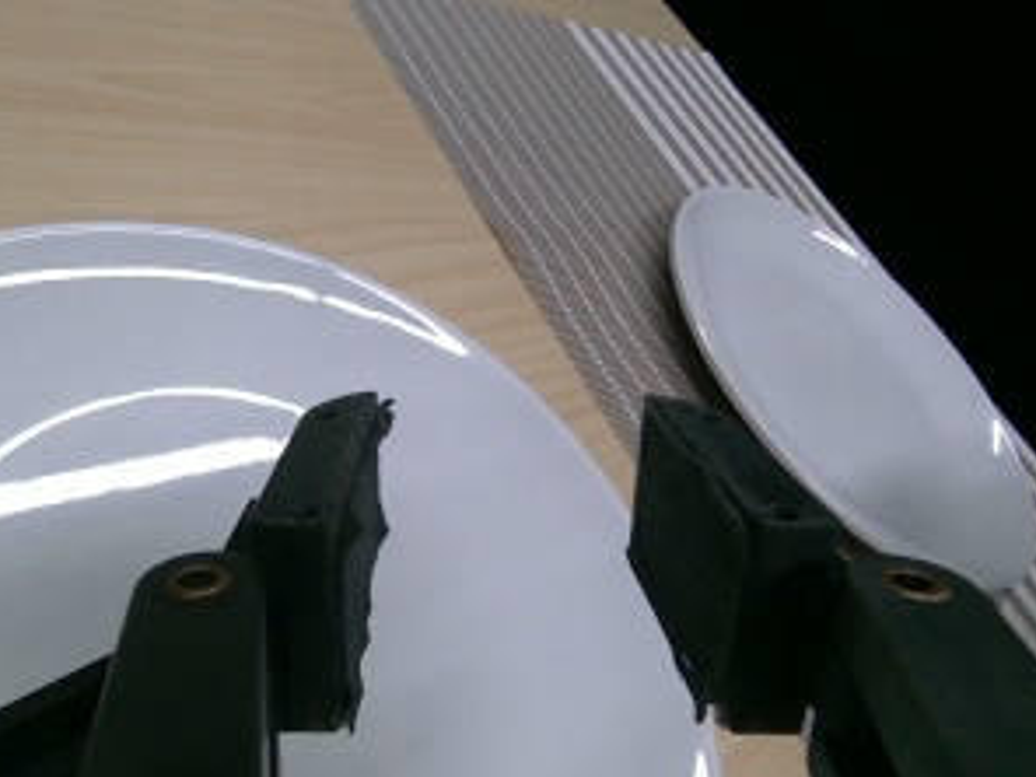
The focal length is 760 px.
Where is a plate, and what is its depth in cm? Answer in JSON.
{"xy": [848, 379], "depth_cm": 34.9}
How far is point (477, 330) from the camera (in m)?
0.244
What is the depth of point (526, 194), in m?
0.304
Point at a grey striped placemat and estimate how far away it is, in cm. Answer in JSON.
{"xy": [593, 120], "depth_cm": 37.3}
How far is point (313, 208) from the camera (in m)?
0.237
